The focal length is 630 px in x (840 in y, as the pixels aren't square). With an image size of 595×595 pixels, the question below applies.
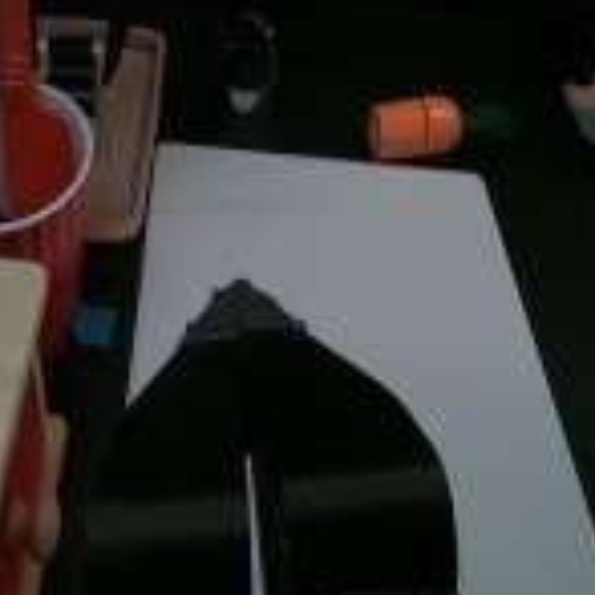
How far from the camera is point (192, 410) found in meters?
0.094

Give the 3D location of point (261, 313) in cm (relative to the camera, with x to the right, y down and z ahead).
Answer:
(-0.7, 0.2, 12.5)

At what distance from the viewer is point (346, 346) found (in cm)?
40.0

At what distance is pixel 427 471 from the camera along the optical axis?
77mm

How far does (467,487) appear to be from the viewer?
13.93 inches

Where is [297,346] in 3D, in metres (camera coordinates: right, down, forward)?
(0.000, 0.006, 0.109)

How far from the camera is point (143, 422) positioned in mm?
92

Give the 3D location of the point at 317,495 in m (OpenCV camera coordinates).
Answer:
(0.002, 0.017, 0.075)

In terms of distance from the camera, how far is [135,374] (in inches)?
14.12

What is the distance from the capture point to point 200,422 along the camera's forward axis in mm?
91

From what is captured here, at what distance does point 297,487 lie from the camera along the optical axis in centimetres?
7.6

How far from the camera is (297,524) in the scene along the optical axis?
74 millimetres
